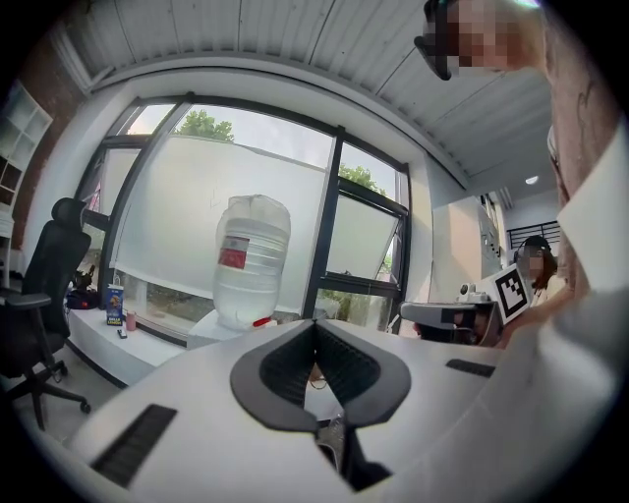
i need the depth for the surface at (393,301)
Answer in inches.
53 inches

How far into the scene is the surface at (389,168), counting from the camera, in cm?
156 centimeters

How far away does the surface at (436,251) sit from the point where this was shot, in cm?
105 centimeters

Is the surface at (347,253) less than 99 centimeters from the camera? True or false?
false

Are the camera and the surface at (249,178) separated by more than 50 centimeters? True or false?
true

